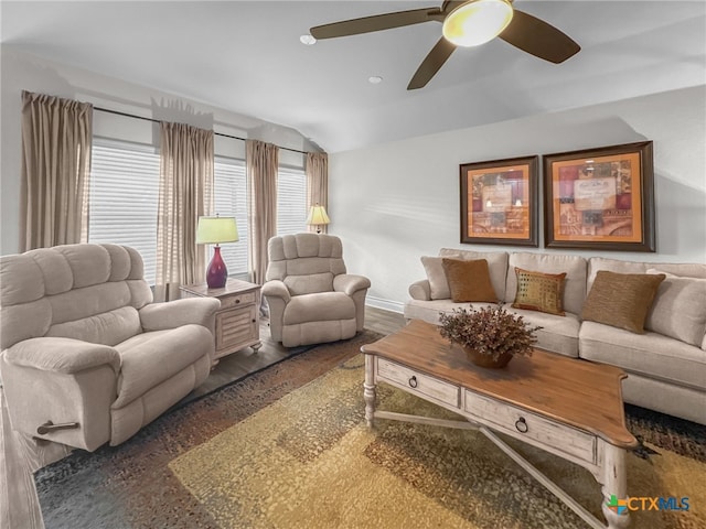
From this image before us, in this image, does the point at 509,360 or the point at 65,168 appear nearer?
the point at 509,360

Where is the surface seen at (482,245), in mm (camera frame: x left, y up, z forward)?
(-1563, 233, 3779)

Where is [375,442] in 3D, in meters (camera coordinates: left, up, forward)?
(-0.13, -1.04, 1.82)

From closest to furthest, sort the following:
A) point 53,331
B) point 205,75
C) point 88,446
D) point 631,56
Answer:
point 88,446 < point 53,331 < point 631,56 < point 205,75

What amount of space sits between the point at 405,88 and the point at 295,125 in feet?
6.04

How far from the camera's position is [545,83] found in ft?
9.78

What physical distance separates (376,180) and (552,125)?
7.29 feet

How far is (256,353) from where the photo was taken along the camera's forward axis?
3074 mm

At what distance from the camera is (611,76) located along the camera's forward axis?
274cm

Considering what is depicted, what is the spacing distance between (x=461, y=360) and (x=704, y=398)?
58.1 inches

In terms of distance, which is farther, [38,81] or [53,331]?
[38,81]

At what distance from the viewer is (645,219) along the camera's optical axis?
2830 millimetres

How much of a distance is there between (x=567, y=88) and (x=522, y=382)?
2.93 metres

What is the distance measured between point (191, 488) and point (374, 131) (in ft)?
13.8

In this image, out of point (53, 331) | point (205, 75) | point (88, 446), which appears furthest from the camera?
point (205, 75)

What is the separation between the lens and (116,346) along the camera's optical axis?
219 cm

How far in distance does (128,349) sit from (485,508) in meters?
2.17

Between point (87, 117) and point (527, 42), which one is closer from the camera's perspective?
point (527, 42)

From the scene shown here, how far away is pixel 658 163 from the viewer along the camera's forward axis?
9.10ft

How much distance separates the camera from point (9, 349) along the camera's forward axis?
1.74 metres

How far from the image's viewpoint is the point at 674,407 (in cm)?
193

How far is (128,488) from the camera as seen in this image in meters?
1.52

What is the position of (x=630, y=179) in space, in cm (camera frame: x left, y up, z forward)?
(-256, 79, 289)
